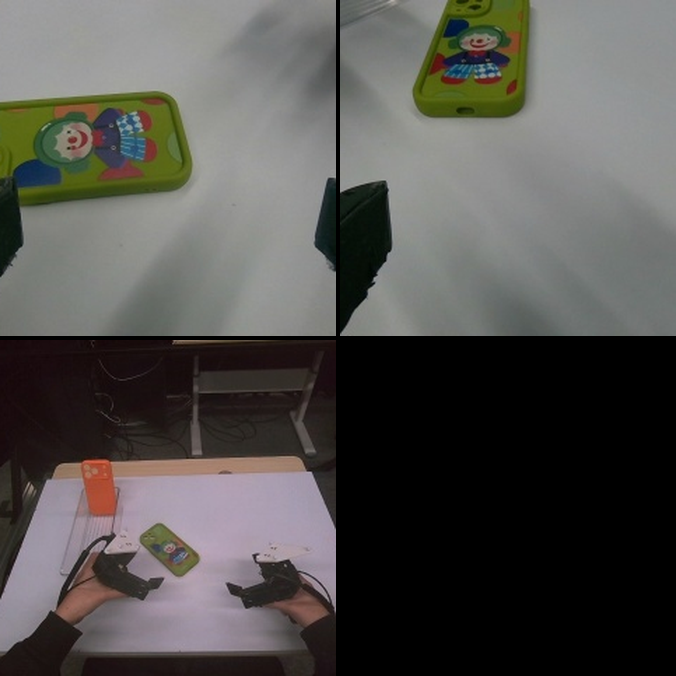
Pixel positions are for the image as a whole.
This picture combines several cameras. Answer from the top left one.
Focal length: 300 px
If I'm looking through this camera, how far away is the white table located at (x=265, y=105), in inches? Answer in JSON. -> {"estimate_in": 9.3}
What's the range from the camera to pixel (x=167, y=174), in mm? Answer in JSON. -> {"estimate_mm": 181}
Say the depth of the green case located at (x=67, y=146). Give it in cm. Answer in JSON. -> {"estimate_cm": 18.5}
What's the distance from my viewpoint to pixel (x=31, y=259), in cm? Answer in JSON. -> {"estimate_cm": 15.6}
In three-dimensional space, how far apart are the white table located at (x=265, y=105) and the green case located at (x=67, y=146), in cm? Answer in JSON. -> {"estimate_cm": 14.9}
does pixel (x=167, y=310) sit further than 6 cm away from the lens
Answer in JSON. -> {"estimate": true}
